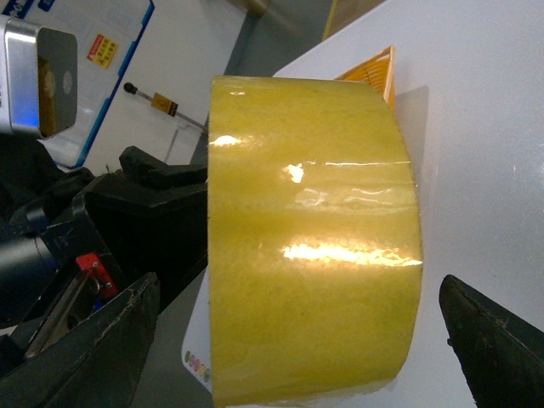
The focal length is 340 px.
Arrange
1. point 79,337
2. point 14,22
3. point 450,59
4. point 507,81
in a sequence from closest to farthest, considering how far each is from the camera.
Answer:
point 79,337 < point 14,22 < point 507,81 < point 450,59

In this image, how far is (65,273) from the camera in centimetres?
12.4

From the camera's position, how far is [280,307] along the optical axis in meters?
0.074

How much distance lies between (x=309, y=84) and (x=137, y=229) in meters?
0.090

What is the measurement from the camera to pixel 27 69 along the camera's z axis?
0.394ft

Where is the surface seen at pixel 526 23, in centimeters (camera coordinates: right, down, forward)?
(29.7, -21.6, 39.3)

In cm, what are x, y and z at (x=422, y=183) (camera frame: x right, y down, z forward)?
(19.1, -3.1, 42.6)

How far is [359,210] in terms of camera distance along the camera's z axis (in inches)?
3.02

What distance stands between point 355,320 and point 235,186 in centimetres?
4.0

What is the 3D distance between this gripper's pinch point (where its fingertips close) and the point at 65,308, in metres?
0.076

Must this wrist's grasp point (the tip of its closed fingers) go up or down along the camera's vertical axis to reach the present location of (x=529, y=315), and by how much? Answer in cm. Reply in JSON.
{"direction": "down", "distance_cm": 7.2}

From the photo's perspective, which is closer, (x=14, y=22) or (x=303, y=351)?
(x=303, y=351)

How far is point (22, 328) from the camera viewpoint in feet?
0.318

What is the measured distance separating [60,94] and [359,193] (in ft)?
0.450

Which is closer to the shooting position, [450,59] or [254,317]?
[254,317]

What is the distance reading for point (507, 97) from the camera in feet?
1.245

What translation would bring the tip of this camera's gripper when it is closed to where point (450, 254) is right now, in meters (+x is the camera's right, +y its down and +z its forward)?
(0.186, 0.028, 0.265)

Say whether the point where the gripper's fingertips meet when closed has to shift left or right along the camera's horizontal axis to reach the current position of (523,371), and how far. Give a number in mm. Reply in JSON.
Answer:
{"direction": "right", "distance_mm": 44}

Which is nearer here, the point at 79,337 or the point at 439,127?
the point at 79,337

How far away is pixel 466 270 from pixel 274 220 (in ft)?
1.126

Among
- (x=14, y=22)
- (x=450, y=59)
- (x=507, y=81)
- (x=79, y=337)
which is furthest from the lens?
(x=450, y=59)

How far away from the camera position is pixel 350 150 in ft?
0.267

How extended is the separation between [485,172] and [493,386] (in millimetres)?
353

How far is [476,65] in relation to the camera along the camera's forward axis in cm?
42.6

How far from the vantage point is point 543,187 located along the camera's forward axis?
0.319 m

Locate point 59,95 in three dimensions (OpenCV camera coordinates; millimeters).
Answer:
(-91, -48, 143)
